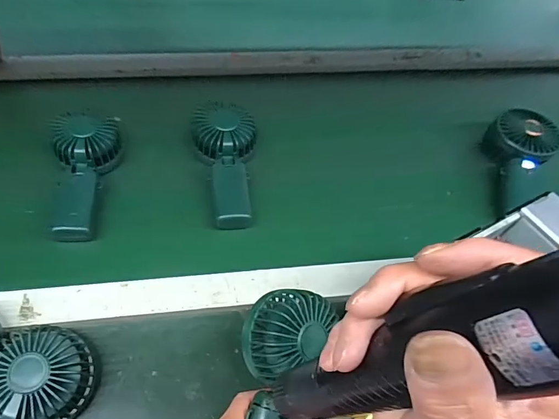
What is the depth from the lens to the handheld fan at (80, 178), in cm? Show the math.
Opposite edges: (86, 114), (83, 241)
True span parallel to the image plane ≈ 15.2 cm
Span in pixels = sqrt((86 - 83)^2 + (241 - 114)^2) = 127 px
Focal length ≈ 380 px
Depth = focal length * true span / span in pixels = 380 * 15.2 / 127 = 45.5 cm
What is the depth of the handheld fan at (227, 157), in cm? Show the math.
Opposite edges: (221, 102), (221, 229)
True span parallel to the image plane ≈ 15.9 cm
Span in pixels = 229 - 102 = 127 px
Depth = focal length * true span / span in pixels = 380 * 15.9 / 127 = 47.6 cm
